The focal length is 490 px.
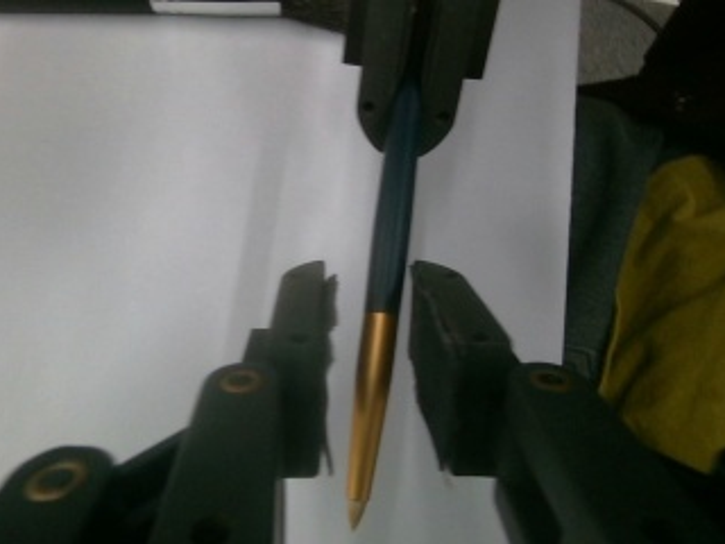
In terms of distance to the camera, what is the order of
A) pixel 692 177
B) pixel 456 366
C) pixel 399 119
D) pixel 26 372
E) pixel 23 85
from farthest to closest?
pixel 692 177 > pixel 23 85 > pixel 26 372 > pixel 399 119 > pixel 456 366

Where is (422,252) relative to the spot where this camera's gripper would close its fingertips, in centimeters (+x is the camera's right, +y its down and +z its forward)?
(2.0, -1.4, 5.3)

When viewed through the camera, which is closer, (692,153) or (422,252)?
(422,252)

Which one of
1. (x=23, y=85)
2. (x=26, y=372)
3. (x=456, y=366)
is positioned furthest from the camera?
(x=23, y=85)

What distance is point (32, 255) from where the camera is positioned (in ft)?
0.483

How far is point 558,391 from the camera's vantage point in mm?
68

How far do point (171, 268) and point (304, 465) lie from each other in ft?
0.319

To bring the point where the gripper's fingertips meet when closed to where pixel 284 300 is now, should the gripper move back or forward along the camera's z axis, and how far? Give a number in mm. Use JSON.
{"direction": "back", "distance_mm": 24}

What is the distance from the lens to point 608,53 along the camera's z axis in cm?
100.3

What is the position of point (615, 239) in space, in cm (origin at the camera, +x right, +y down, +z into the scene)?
(13.1, -1.7, 26.7)

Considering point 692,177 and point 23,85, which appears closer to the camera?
point 23,85

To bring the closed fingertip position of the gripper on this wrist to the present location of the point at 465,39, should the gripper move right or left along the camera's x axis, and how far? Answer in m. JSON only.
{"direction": "right", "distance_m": 0.022}

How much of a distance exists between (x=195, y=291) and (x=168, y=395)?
0.033 meters

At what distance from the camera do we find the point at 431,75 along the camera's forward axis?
0.113 metres

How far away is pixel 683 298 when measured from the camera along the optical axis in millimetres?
242

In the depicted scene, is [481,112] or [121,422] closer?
[121,422]

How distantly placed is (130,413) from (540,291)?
0.136 m

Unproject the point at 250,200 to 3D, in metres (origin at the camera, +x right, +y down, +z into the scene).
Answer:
(-0.038, -0.024, 0.163)

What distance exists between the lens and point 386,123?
0.121 metres

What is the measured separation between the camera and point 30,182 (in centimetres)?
15.3

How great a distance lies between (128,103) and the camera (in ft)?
0.543

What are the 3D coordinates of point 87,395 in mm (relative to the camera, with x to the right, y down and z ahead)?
(-82, 37, 139)

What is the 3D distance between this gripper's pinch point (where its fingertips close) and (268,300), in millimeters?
51

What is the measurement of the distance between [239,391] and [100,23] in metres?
0.169

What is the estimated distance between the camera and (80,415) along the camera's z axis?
0.451 ft

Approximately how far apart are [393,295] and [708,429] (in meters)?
0.195

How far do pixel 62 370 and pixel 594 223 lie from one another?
0.847ft
